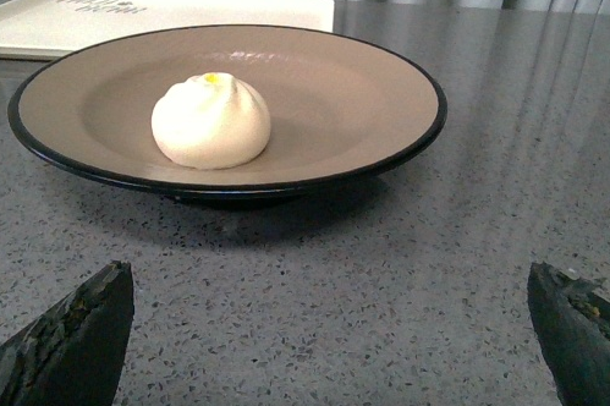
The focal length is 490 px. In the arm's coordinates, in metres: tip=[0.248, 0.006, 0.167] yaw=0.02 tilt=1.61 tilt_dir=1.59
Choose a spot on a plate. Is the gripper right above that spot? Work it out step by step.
Plate: at (353, 100)
Going straight down, the gripper lands: below the picture
Offset right in the picture: about 0.035 m
Offset up in the picture: about 0.198 m
Picture right, in the arm's axes = (cos(yaw), sin(yaw)) = (cos(0.02), sin(0.02)) = (1.000, 0.020)
Picture up, in the arm's axes = (-sin(yaw), cos(yaw)) = (-0.020, 1.000)
Move = offset right * picture right + offset up * picture up = 0.035 * (1.000, 0.020) + 0.198 * (-0.020, 1.000) = (0.031, 0.199) m
Goal = tip + move = (0.248, 0.006) + (0.031, 0.199) = (0.279, 0.205) m
Length of the move = sqrt(0.031^2 + 0.199^2) = 0.201 m
Lined up (within 0.02 m)? 0.201 >= 0.02, so no
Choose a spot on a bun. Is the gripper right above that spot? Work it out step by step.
Bun: at (212, 121)
Going straight down, the gripper lands: below the picture
Offset right in the picture: about -0.040 m
Offset up in the picture: about 0.124 m
Picture right, in the arm's axes = (cos(yaw), sin(yaw)) = (cos(0.02), sin(0.02)) = (1.000, 0.020)
Picture up, in the arm's axes = (-sin(yaw), cos(yaw)) = (-0.020, 1.000)
Move = offset right * picture right + offset up * picture up = -0.040 * (1.000, 0.020) + 0.124 * (-0.020, 1.000) = (-0.042, 0.123) m
Goal = tip + move = (0.248, 0.006) + (-0.042, 0.123) = (0.206, 0.129) m
Length of the move = sqrt((-0.042)^2 + 0.123^2) = 0.130 m
Lined up (within 0.02 m)? 0.130 >= 0.02, so no
